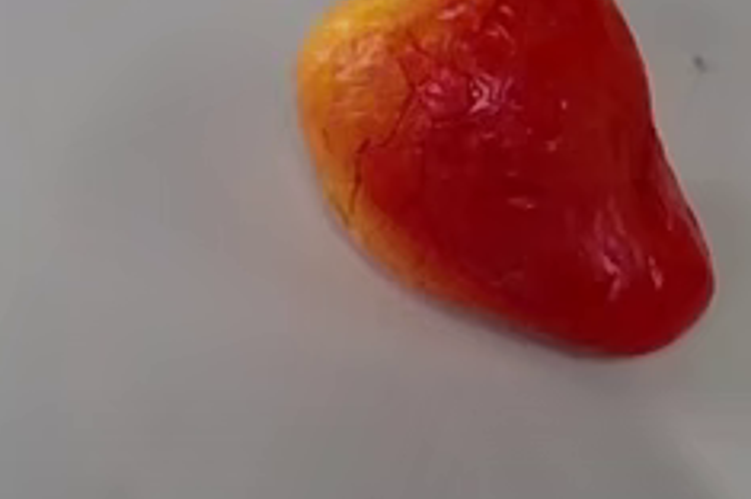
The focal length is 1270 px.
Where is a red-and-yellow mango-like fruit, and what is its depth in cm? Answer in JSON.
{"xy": [474, 84], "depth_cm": 17.9}
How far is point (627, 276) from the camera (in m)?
0.18
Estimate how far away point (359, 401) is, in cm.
18.1
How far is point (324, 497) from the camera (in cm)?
16.8
